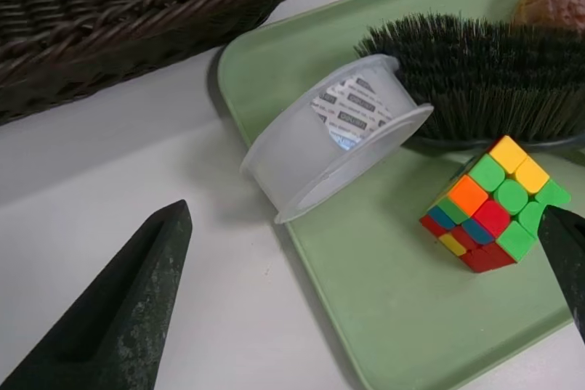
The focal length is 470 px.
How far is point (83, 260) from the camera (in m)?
0.286
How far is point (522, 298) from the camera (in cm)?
31.6
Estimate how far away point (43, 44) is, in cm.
20.7
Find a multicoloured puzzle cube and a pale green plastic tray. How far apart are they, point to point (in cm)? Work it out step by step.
Multicoloured puzzle cube: at (482, 218), depth ~ 26.3 cm
Pale green plastic tray: at (434, 322), depth ~ 30.5 cm
Offset in the image plane ~ 6.8 cm
Depth offset = 30.5 - 26.3 = 4.2 cm
Straight-line distance = sqrt(offset in the image plane**2 + depth offset**2) = sqrt(6.8**2 + 4.2**2) = 8.0 cm
